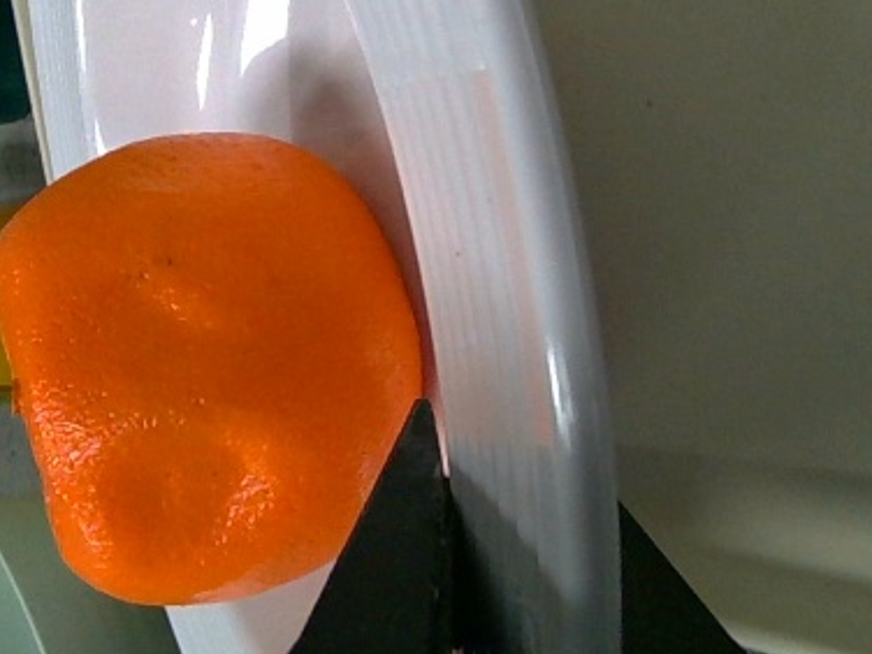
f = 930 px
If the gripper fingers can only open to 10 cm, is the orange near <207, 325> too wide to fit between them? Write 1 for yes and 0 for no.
0
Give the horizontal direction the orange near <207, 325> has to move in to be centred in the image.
right
